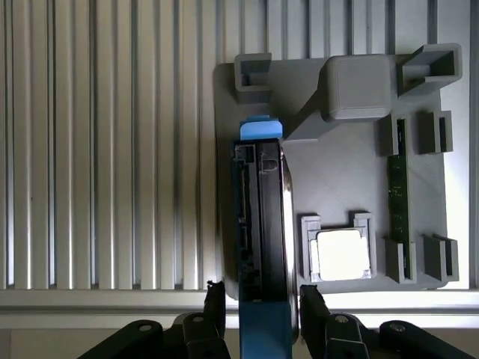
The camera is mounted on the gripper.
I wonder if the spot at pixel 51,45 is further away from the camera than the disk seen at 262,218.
yep
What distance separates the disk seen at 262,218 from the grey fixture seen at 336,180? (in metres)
0.166 metres
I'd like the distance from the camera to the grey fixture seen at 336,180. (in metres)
0.267 metres
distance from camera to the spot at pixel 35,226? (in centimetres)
27.9 centimetres
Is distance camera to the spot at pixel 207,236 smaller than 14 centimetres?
nope
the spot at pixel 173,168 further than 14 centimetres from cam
yep
